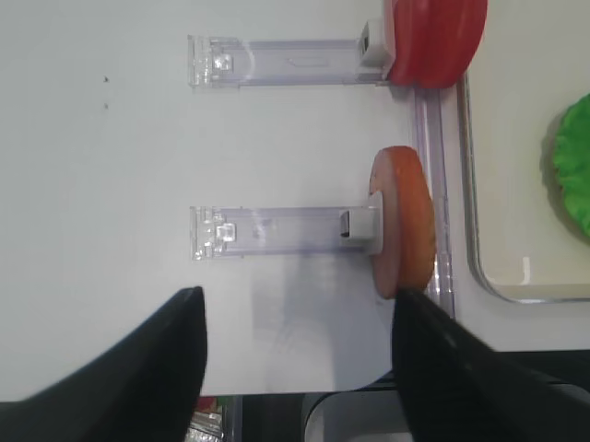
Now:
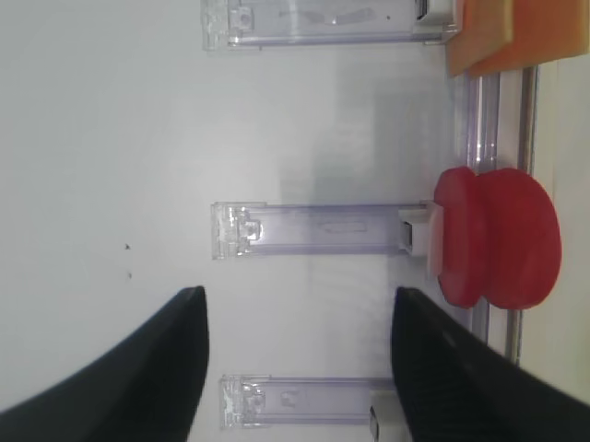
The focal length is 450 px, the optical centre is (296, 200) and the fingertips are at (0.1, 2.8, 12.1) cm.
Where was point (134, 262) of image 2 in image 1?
[112, 94]
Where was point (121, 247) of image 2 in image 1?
[100, 79]
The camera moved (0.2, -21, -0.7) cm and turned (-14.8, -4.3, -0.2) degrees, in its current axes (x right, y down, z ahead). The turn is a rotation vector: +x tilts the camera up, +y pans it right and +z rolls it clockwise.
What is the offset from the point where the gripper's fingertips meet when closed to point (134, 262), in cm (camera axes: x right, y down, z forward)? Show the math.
Same point in image 1: (112, 94)
Lens distortion: small
Corrected for the turn = (112, 94) rotated by (14.8, 4.3, 0.2) degrees = (135, -35)
Disparity in y = -35 - 262 = -297 px
Pixels from centre = -35 - 200 = -235 px
Depth = (focal length · move down - pixels from centre · move ahead) / disparity = (450 · (-21) - (-235) · (-0.7)) / (-297) = (-9450 - 164.5) / (-297) = -9614.5 / (-297) = 32.4 cm
Right of the camera = (x - centre x) · depth / focal length = (134 - 296) · 32.4 / 450 = -11.7 cm
Down from the camera = (y - centre y) · depth / focal length = (262 - 200) · 32.4 / 450 = 4.5 cm
From the fingertips = (right, down, depth) - fingertips = (-11.7, 4.5, 32.4) - (0.1, 2.8, 12.1) = (-11.8, 1.7, 20.3) cm
Between the fingers? no
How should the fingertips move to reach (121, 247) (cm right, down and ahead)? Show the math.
Same point in image 1: (100, 79)
Lens distortion: small
Corrected for the turn = (100, 79) rotated by (14.8, 4.3, 0.2) degrees = (121, -53)
Disparity in y = -53 - 247 = -300 px
Pixels from centre = -53 - 200 = -253 px
Depth = (focal length · move down - pixels from centre · move ahead) / disparity = (450 · (-21) - (-253) · (-0.7)) / (-300) = (-9450 - 177.1) / (-300) = -9627.1 / (-300) = 32.1 cm
Right of the camera = (x - centre x) · depth / focal length = (121 - 296) · 32.1 / 450 = -12.5 cm
Down from the camera = (y - centre y) · depth / focal length = (247 - 200) · 32.1 / 450 = 3.4 cm
From the fingertips = (right, down, depth) - fingertips = (-12.5, 3.4, 32.1) - (0.1, 2.8, 12.1) = (-12.6, 0.6, 20.0) cm
Between the fingers? no
